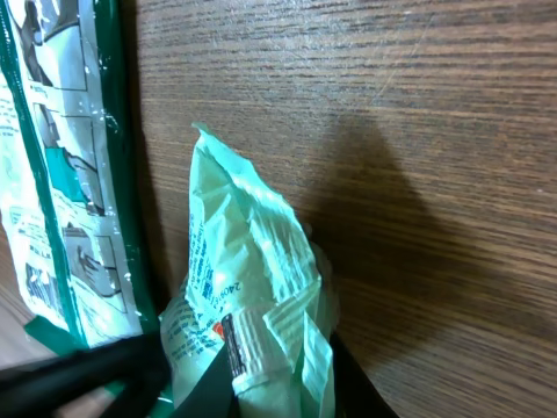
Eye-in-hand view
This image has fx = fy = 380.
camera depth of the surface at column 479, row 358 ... 9 cm
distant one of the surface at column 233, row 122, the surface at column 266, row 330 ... The surface at column 233, row 122
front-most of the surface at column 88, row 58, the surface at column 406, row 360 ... The surface at column 406, row 360
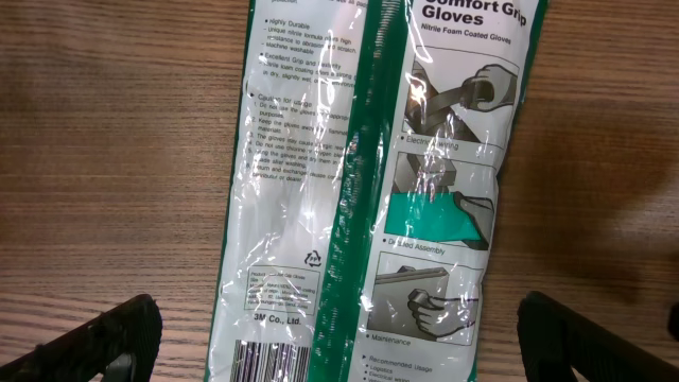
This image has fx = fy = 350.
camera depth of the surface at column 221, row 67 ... 17 cm
